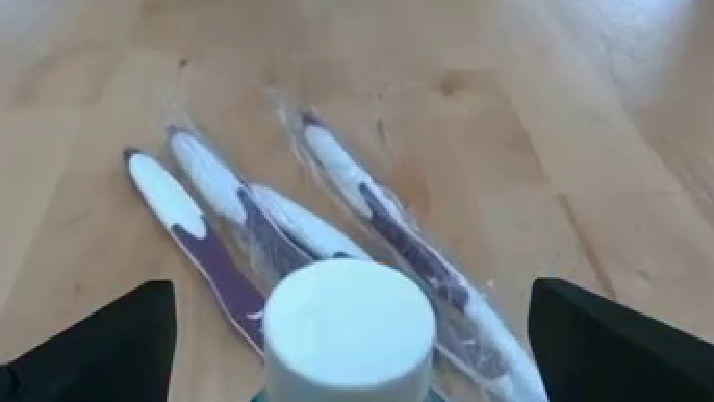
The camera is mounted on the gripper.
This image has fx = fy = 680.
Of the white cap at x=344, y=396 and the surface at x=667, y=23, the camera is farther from the surface at x=667, y=23.
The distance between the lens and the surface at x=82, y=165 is twenty-six centimetres.
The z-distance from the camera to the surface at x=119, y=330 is eight centimetres.
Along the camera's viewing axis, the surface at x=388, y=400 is eight centimetres out.
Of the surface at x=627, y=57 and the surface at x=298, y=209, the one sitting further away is the surface at x=627, y=57.
